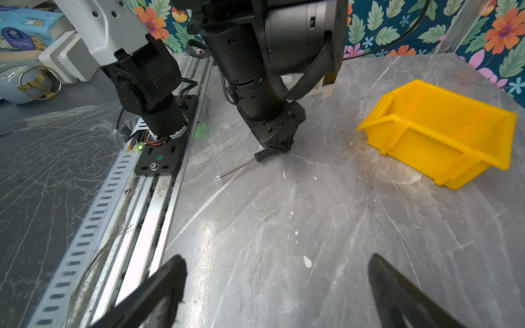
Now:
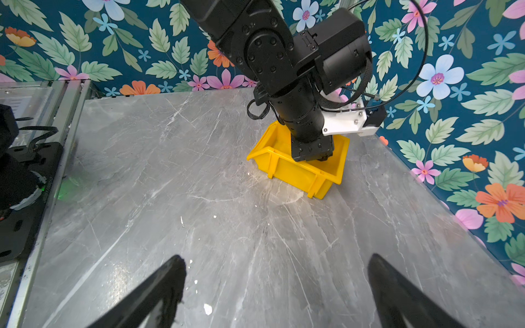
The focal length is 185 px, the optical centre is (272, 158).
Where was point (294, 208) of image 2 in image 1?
[408, 190]
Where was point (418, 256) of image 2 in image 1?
out of view
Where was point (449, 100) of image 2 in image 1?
out of view
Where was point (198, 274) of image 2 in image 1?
[298, 227]
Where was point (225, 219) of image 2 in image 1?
[326, 183]
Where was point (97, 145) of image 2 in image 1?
[219, 101]
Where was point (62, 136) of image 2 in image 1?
[197, 92]
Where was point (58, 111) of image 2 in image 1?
[195, 74]
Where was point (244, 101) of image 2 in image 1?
[347, 71]
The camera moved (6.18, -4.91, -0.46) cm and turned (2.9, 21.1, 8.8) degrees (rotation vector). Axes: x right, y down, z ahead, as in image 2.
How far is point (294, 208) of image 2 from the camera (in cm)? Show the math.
Match in image 1: (408, 190)
Lens distortion: small
Without the rotation = (408, 190) rotated by (-2.9, -21.1, -8.8) degrees = (326, 180)
Shift in x = 326 - 294 = 32 px
Pixels from centre = 326 - 272 = 54 px
Depth = (focal length * move right - pixels from centre * move ahead) / shift = (185 * 6.18 - 54 * (-0.46)) / 32 = (1143.3 - (-24.84)) / 32 = 1168.14 / 32 = 36.5 cm
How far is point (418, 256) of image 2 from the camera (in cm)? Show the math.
Match in image 1: out of view, so can't triangulate
Depth by eye: about 33.6 cm
